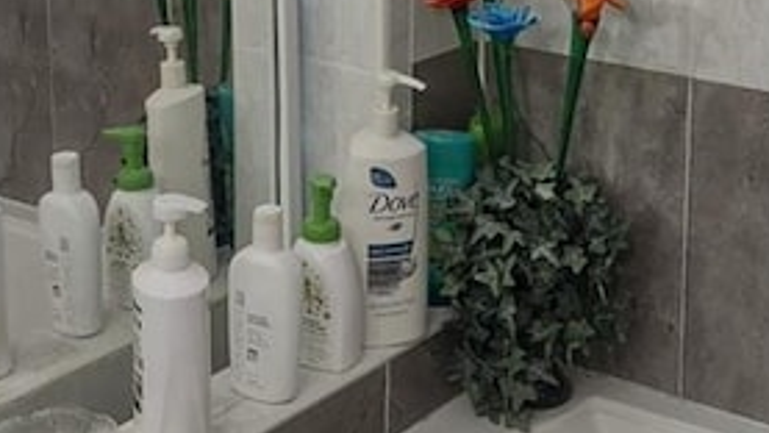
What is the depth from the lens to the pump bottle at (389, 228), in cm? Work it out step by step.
Edge pixels: (387, 69), (385, 353)
Physical size parallel to the image plane: about 32.4 cm
Apparent size = sqrt((387 - 385)^2 + (353 - 69)^2) = 284 px
Focal length: about 1730 px
Distance = focal length * physical size / apparent size = 1730 * 32.4 / 284 = 197.4 cm
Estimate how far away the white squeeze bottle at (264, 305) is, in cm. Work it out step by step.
Edge pixels: (264, 204), (264, 406)
Physical size parallel to the image plane: about 21.3 cm
Apparent size = 406 - 204 = 202 px
Distance = focal length * physical size / apparent size = 1730 * 21.3 / 202 = 182.4 cm
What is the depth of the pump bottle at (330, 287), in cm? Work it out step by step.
Edge pixels: (324, 174), (337, 376)
Physical size parallel to the image plane: about 22.4 cm
Apparent size = sqrt((337 - 324)^2 + (376 - 174)^2) = 202 px
Distance = focal length * physical size / apparent size = 1730 * 22.4 / 202 = 191.8 cm
